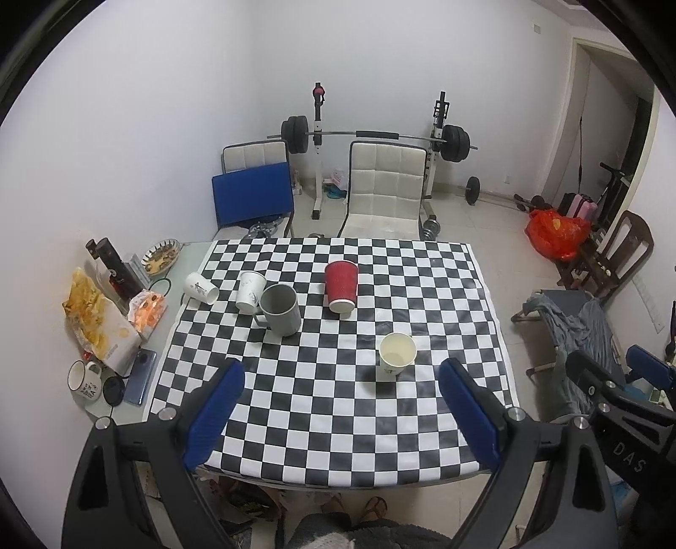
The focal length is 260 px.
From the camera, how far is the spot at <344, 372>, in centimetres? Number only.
54.8
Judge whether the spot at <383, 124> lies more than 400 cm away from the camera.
no
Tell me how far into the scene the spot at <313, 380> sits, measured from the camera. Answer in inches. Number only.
21.1
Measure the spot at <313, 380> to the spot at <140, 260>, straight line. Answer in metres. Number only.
0.769
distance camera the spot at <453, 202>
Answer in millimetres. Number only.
2375
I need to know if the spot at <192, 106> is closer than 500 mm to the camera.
no
